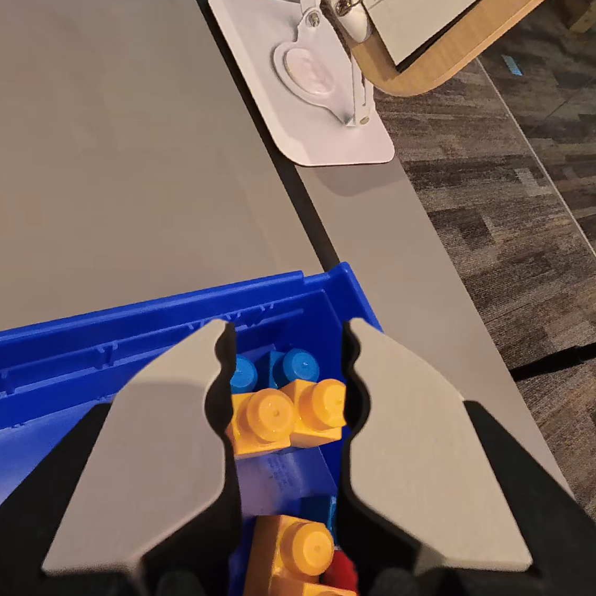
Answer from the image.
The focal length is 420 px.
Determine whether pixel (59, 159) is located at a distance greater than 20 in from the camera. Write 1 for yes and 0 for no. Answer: 0
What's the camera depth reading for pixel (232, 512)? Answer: 2.9 in
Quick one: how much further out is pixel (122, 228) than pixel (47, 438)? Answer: 3.4 in
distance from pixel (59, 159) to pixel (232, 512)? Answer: 12.9 in
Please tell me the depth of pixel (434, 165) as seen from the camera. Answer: 78.0 in
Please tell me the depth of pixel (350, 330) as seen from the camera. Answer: 4.8 in
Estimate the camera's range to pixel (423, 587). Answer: 2.3 in
